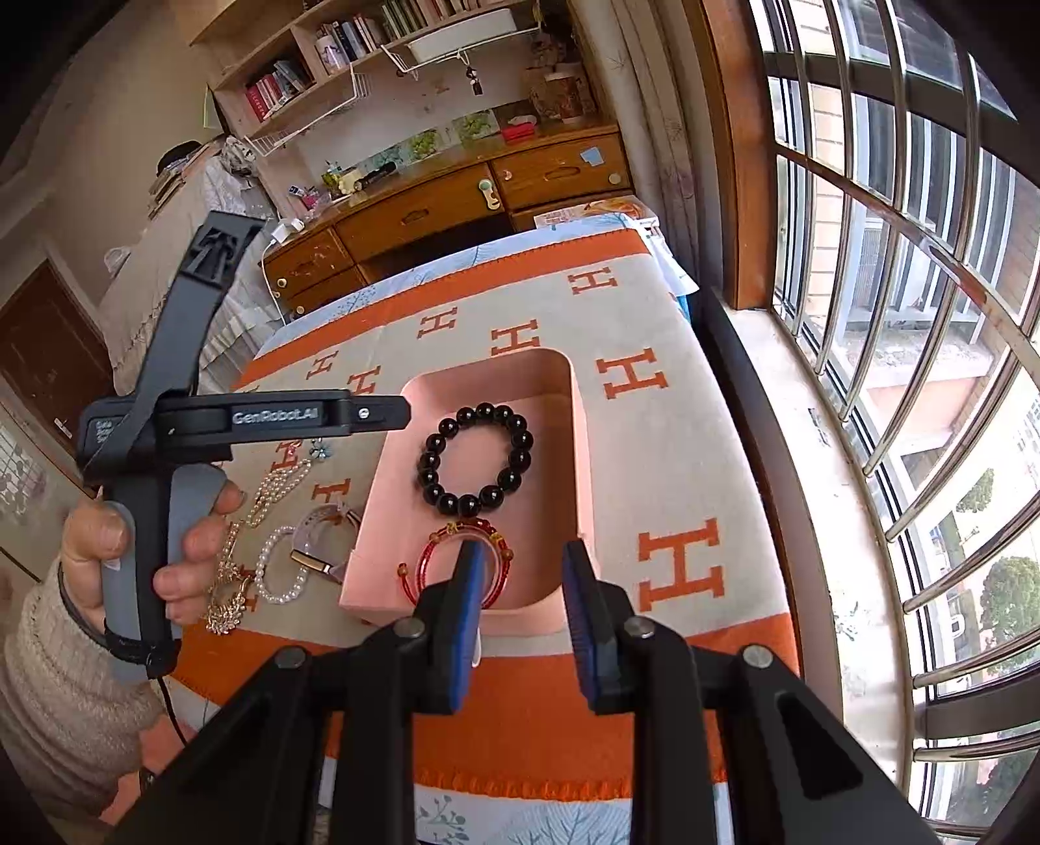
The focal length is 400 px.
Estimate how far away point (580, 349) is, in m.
0.321
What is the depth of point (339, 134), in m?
1.076
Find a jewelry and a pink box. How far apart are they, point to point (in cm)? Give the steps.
Jewelry: at (467, 506), depth ≈ 24.5 cm
Pink box: at (550, 509), depth ≈ 23.7 cm
Difference across the image ≈ 5.1 cm
Depth difference = 24.5 - 23.7 = 0.8 cm
Straight-line distance = sqrt(difference across the image^2 + depth difference^2) = sqrt(5.1^2 + 0.8^2) = 5.2 cm
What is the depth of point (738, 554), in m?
0.185
